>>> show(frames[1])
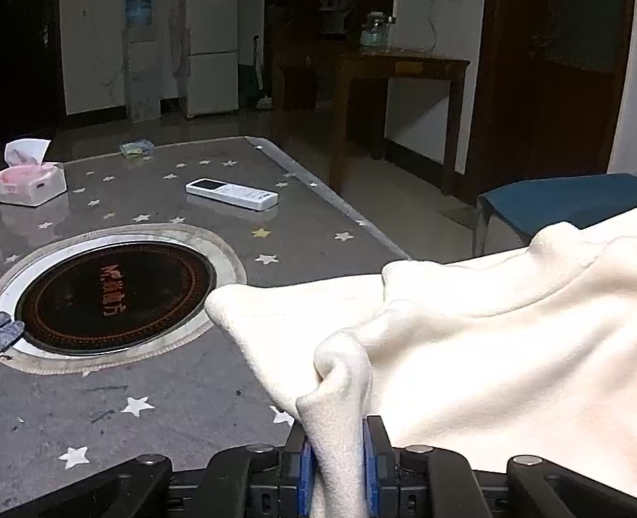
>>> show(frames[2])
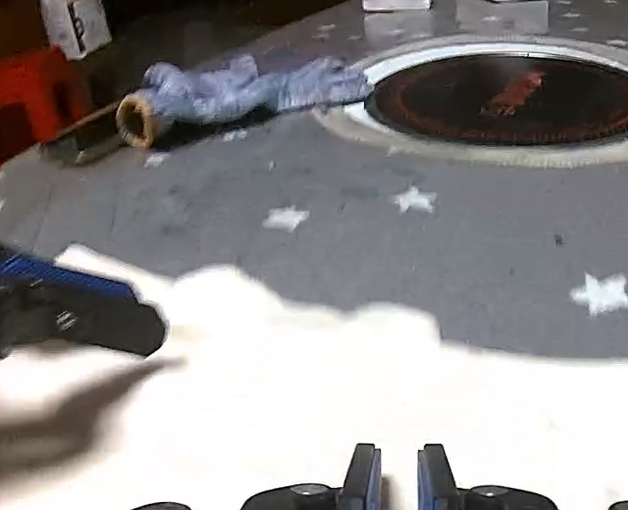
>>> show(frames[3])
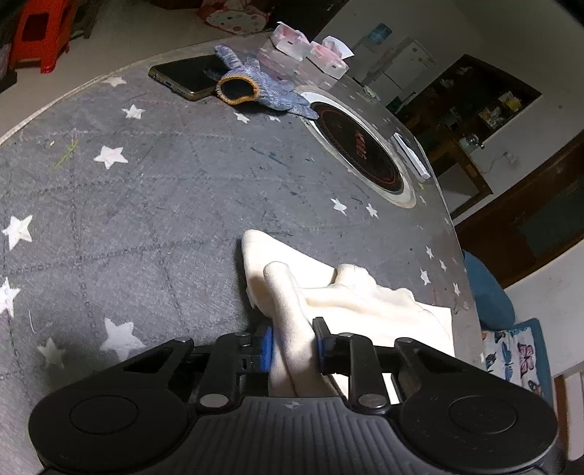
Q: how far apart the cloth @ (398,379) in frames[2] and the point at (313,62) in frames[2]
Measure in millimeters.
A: 438 mm.
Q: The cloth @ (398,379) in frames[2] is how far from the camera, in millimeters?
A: 206 mm.
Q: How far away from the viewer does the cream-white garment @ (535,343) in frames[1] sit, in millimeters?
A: 177 mm.
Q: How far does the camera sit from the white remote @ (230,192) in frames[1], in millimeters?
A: 752 mm.
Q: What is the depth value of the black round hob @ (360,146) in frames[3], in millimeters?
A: 472 mm.
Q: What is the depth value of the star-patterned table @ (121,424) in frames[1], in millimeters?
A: 352 mm.
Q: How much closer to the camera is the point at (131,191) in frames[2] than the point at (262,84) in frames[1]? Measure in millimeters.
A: 4199 mm.
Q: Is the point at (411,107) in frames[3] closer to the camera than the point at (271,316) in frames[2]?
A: No.
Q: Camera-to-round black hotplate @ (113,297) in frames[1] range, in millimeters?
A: 521 mm.
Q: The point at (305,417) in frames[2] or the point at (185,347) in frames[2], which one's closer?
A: The point at (305,417) in frames[2].
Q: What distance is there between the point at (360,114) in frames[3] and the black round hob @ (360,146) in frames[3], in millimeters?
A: 197 mm.
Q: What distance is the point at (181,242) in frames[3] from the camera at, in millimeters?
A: 167 mm.
